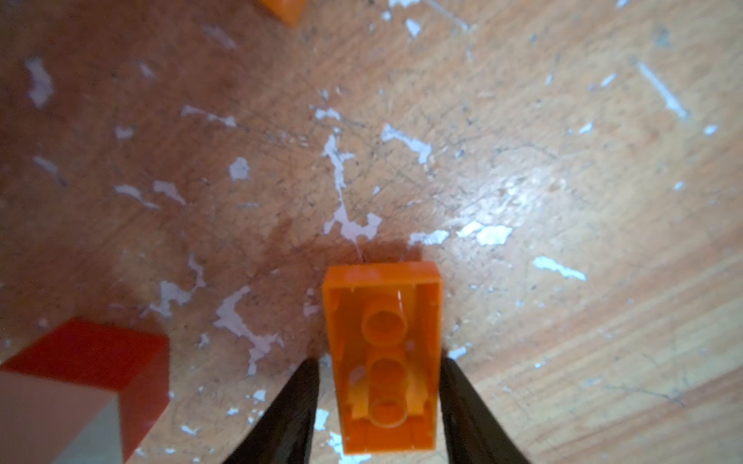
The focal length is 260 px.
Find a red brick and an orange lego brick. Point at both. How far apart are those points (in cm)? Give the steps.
Red brick: at (92, 362), depth: about 7.5 cm
Orange lego brick: at (384, 353), depth: about 7.6 cm
Gap across the image: about 8.5 cm
Depth gap = 7.6 - 7.5 = 0.1 cm
Total distance = sqrt(gap across the image^2 + depth gap^2) = sqrt(8.5^2 + 0.1^2) = 8.5 cm
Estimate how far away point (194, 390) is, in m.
0.094
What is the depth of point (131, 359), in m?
0.079
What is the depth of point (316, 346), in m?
0.089
